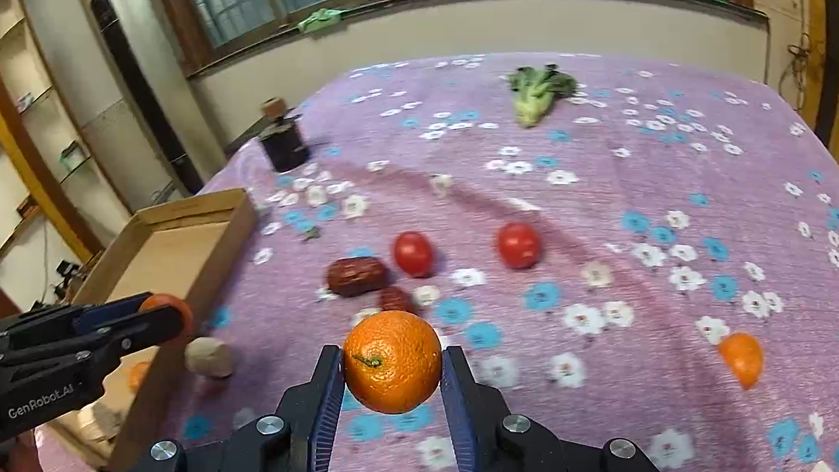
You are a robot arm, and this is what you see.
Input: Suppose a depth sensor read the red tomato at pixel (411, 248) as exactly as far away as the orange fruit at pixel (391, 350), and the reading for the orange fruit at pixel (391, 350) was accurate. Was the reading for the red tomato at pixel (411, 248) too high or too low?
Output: too low
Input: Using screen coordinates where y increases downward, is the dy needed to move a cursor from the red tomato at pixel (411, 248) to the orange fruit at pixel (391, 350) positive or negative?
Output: positive
